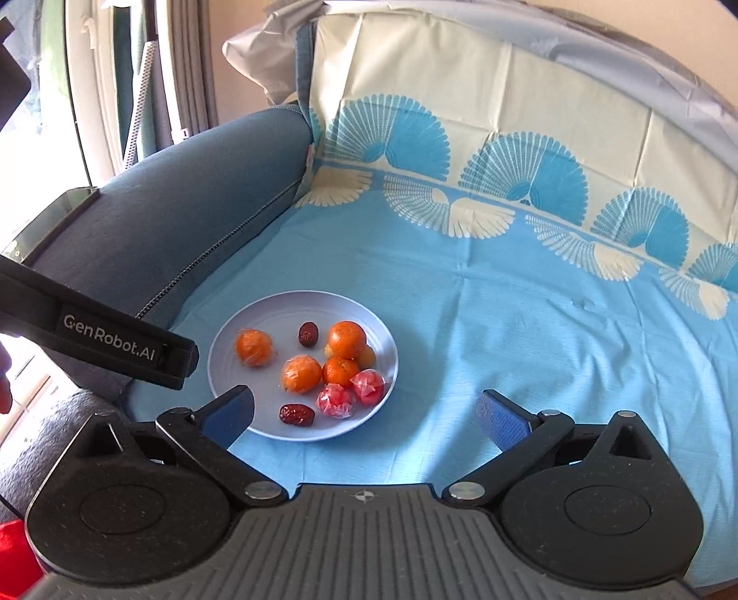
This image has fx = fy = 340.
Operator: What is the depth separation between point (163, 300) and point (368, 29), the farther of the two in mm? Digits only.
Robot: 153
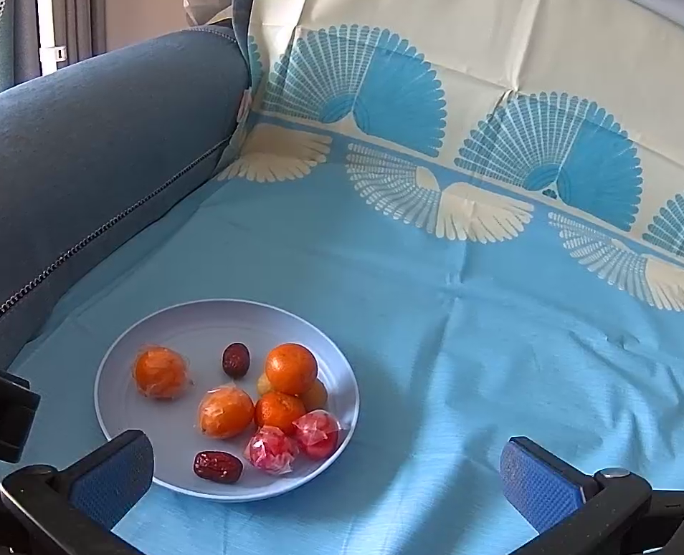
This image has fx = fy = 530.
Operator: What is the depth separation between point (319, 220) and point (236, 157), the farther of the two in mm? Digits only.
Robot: 112
